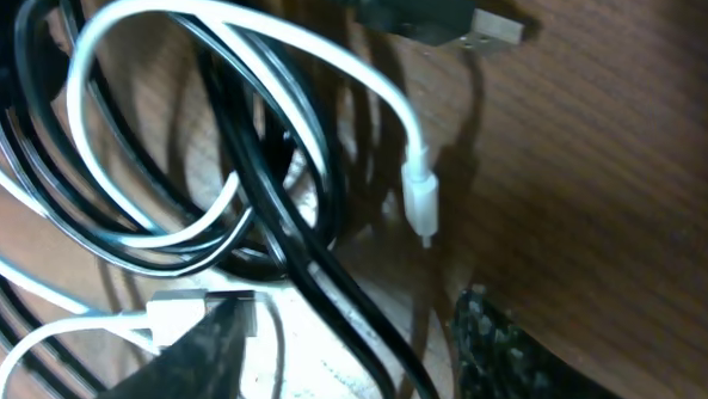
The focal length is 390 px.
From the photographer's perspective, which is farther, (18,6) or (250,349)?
(250,349)

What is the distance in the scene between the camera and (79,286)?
0.462ft

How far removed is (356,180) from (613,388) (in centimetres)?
8.4

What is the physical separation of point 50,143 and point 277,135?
0.073 m

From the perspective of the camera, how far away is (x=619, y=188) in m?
0.092

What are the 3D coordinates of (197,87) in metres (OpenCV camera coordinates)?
(-0.048, -0.034, 0.116)

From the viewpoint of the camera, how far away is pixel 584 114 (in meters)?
0.091

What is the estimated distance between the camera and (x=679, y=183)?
8.9 centimetres

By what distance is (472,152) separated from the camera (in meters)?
0.099

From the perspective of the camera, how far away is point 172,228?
0.414 ft

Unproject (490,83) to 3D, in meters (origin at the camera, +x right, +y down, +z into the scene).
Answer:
(0.033, -0.029, 0.095)

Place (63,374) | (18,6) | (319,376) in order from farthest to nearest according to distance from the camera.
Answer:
(63,374) > (319,376) > (18,6)

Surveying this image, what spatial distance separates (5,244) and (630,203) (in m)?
0.212

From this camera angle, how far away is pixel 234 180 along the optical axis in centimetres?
10.2

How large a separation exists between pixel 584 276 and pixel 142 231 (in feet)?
0.395

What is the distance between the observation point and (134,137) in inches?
4.85

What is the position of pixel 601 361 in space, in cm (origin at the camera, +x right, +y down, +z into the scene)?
(6.2, 4.1, 9.9)

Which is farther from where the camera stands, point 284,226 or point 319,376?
point 319,376

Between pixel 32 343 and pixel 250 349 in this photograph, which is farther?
pixel 32 343

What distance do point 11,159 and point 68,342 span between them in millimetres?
86

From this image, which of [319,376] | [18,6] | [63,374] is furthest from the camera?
[63,374]

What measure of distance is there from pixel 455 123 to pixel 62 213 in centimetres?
11.0

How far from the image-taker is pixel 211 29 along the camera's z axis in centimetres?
7.9
